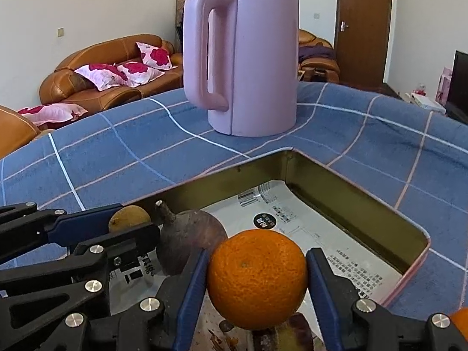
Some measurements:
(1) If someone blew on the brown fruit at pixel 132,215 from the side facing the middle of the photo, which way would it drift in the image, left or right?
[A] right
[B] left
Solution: B
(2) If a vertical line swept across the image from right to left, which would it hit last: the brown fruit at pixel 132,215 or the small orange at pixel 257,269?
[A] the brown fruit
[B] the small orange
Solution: A
